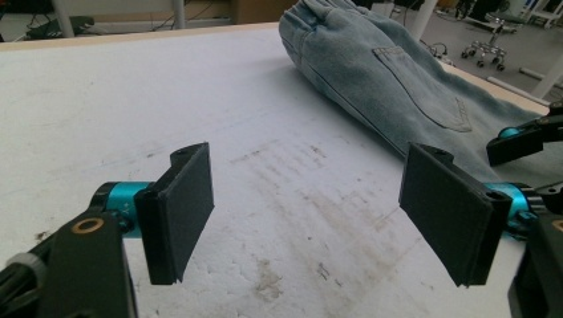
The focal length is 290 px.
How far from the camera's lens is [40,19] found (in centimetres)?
194.0

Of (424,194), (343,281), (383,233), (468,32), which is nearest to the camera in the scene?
(424,194)

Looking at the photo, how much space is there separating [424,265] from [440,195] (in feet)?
0.34

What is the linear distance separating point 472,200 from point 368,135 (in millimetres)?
198

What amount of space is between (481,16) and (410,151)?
4.42 m

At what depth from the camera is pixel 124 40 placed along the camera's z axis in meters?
0.34

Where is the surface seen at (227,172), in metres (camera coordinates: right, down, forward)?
(-0.038, 0.010, 0.201)

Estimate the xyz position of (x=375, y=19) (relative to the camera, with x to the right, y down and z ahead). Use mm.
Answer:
(105, -157, 321)

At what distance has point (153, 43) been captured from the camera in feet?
1.14

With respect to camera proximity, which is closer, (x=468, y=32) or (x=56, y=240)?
(x=56, y=240)

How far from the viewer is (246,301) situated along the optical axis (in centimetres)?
13.8

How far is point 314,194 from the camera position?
199mm

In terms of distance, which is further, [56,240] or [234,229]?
[234,229]

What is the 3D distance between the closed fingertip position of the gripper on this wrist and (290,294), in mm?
68

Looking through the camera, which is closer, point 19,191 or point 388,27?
point 19,191

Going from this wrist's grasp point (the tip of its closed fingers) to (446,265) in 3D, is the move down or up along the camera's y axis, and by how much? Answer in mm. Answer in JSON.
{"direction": "down", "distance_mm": 23}

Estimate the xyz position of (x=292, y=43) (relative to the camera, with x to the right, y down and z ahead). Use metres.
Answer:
(0.011, -0.116, 0.286)

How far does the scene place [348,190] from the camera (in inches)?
8.16

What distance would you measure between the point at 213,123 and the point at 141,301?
146mm

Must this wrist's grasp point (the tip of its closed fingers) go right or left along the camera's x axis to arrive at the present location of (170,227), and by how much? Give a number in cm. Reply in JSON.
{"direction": "left", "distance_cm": 3.7}

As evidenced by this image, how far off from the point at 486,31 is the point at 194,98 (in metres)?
4.44

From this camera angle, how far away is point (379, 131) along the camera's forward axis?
0.24 meters

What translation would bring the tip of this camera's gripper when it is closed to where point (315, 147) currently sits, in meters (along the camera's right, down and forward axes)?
(0.018, -0.017, 0.126)

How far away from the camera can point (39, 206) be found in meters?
0.16

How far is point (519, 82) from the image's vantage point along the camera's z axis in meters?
2.45

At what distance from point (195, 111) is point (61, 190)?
115mm

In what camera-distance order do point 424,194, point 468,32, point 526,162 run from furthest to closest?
point 468,32 > point 526,162 > point 424,194
